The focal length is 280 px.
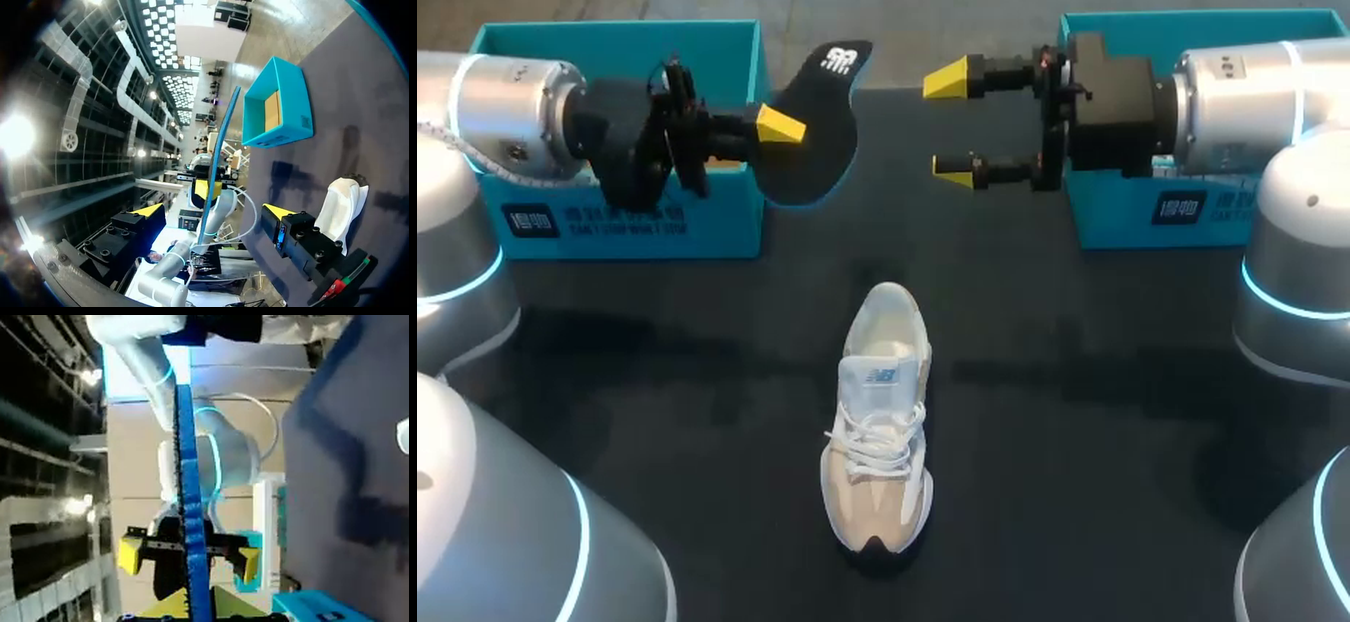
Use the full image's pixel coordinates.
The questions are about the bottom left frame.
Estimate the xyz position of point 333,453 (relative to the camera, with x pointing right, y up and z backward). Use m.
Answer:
(0.328, 0.041, -0.663)

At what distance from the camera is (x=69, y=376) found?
576.8cm

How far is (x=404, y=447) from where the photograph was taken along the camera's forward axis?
20.8cm

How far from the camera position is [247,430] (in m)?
2.291

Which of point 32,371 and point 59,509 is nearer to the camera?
point 32,371

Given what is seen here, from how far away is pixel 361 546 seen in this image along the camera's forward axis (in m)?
0.512

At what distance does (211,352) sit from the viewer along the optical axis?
2369mm

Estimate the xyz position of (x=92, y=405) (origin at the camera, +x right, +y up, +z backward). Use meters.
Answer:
(-2.843, 1.626, -6.665)

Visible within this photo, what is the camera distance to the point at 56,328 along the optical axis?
16.253ft

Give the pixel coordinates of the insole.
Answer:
(189, 487)

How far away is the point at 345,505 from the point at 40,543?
19.378ft

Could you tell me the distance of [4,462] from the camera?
4086 millimetres

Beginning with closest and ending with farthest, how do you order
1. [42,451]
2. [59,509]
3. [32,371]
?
[32,371]
[42,451]
[59,509]

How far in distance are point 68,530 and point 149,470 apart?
464.5cm

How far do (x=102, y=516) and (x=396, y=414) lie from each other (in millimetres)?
7106

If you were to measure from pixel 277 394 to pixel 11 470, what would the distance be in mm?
4603

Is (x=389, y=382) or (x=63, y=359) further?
(x=63, y=359)

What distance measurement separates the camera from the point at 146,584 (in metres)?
2.394
